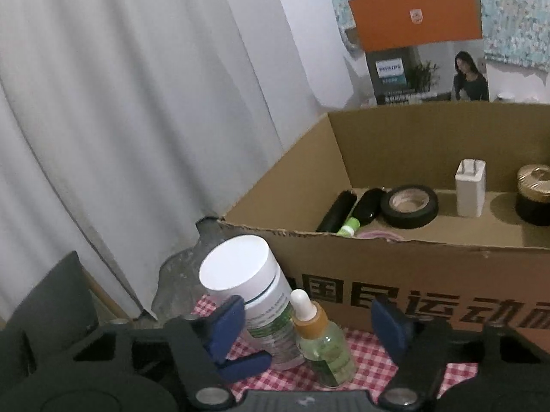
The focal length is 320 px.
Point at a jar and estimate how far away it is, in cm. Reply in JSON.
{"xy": [255, 291], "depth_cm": 18.6}
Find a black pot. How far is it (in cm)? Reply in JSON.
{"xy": [541, 195], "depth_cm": 25.0}
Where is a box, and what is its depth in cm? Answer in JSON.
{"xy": [474, 274], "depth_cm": 15.1}
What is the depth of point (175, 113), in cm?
114.4
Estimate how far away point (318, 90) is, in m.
1.45
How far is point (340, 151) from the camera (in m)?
0.40
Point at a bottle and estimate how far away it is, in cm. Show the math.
Pixel: (324, 343)
Edges: (298, 345), (341, 328)
Apparent size = √((341 − 298)² + (345 − 328)²) = 46 px
True size ≈ 2.9 cm
Distance = focal length × true size / apparent size = 320 × 2.9 / 46 = 20.2 cm
